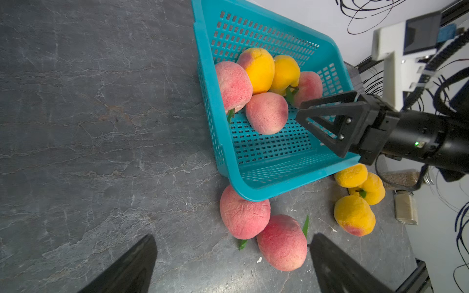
estimated depth of the pink peach located at (267, 106): 10.6 inches.
the pink peach located at (267, 106) width across: 2.8 inches.
